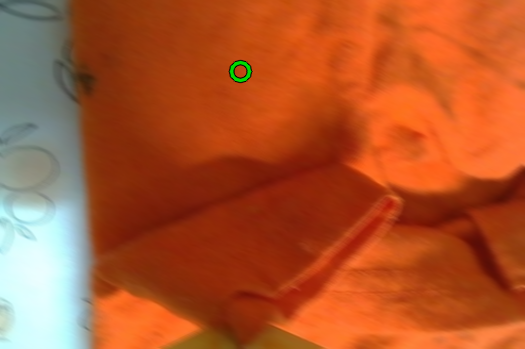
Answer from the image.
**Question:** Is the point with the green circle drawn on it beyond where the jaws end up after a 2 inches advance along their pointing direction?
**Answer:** no

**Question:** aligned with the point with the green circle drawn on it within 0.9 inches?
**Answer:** no

